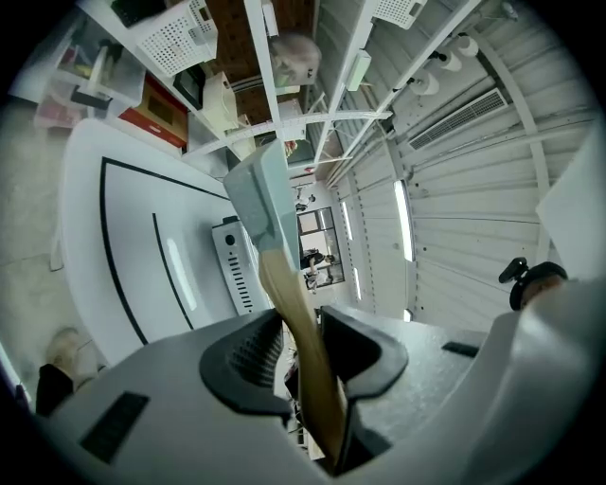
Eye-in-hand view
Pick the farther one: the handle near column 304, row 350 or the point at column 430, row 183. Farther: the point at column 430, row 183
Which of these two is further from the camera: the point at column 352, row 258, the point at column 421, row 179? My answer is the point at column 352, row 258.
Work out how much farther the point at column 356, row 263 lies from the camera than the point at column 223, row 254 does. About 4.2 meters.
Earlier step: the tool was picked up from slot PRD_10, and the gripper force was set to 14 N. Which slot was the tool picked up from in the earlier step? Slot PRD_10
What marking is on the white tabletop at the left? Black lines
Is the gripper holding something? Yes
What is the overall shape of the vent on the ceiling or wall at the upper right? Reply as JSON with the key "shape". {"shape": "long rectangle"}
